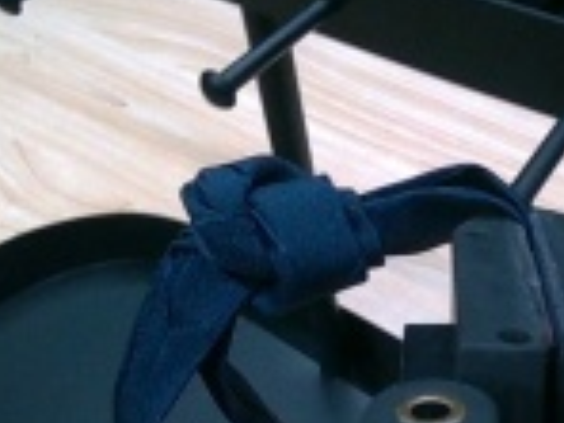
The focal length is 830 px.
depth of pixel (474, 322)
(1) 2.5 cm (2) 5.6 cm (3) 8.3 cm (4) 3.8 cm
(3)
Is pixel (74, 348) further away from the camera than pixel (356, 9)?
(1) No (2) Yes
(2)
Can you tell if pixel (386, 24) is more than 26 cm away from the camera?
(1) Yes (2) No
(2)
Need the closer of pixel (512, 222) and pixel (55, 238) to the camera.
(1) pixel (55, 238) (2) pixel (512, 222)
(2)
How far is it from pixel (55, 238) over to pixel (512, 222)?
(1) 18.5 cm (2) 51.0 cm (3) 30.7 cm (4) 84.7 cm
(3)
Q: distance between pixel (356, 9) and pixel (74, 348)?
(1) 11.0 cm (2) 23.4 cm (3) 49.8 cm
(2)
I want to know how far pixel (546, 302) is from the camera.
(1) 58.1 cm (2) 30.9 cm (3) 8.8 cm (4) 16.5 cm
(3)
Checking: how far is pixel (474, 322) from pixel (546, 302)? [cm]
1.0 cm
